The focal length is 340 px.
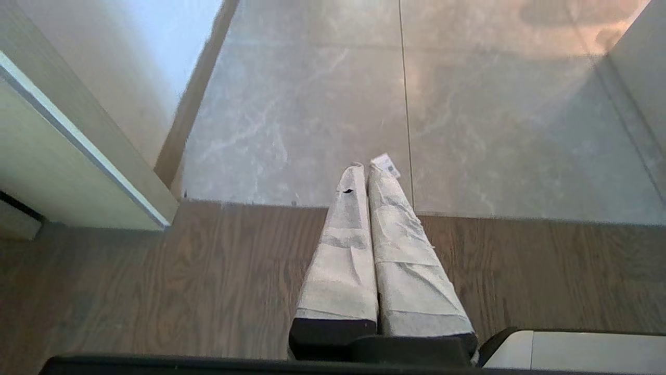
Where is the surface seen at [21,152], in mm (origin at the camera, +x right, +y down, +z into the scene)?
(-510, -68, 555)

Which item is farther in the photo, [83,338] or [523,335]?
[83,338]

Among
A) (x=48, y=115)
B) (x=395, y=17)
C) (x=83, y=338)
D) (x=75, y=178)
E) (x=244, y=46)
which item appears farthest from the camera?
(x=395, y=17)

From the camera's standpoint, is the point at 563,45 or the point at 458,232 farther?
the point at 563,45

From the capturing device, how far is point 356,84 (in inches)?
40.31

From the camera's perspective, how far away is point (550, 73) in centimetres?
105.0

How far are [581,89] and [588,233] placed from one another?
49.8 centimetres

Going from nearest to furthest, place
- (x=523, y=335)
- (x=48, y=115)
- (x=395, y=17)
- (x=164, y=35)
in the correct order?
(x=523, y=335)
(x=48, y=115)
(x=164, y=35)
(x=395, y=17)

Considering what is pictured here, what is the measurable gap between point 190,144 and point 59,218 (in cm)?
33.4

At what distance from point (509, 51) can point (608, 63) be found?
1.015 ft

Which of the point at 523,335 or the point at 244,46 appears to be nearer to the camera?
the point at 523,335

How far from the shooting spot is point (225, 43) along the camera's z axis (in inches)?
44.47

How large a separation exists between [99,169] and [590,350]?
0.772 meters

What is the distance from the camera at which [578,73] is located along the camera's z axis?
105.2 centimetres

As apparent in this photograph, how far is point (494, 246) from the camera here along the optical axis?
2.486 ft

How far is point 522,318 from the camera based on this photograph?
2.237 ft

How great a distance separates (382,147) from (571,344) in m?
0.595

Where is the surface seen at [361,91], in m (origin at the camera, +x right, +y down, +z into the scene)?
(0.087, -0.304, 1.008)

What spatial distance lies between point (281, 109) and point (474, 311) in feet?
2.322

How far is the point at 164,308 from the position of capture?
68.9 centimetres

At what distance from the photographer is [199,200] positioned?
81.6 centimetres

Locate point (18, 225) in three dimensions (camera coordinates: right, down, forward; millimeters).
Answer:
(-694, 70, 749)

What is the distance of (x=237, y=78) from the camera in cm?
103.9
